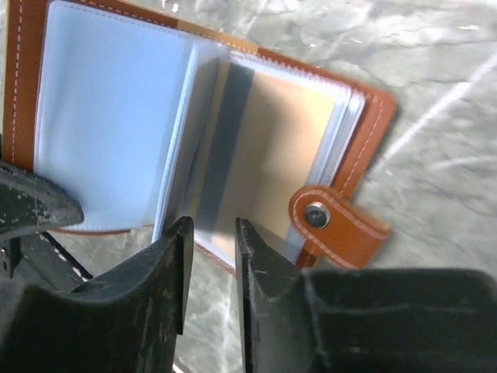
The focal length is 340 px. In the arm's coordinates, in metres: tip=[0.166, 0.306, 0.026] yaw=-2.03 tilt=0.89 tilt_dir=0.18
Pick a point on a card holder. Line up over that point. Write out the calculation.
Card holder: pixel (187, 127)
Where the gripper would land: (229, 220)
Gap right in the image: about -0.006 m
Gap up in the image: about 0.044 m
Image right, in the arm's axes = (cos(yaw), sin(yaw)) = (cos(-2.03), sin(-2.03)) = (-0.443, -0.896)
Image up, in the arm's axes = (-sin(yaw), cos(yaw)) = (0.896, -0.443)
Move = gap right * image right + gap up * image up = -0.006 * (-0.443, -0.896) + 0.044 * (0.896, -0.443) = (0.042, -0.014) m
New position = tip + move = (0.166, 0.306) + (0.042, -0.014) = (0.208, 0.292) m
Distance to move = sqrt(0.042^2 + (-0.014)^2) = 0.044 m
Already lined up (within 0.02 m)? 0.044 >= 0.02, so no
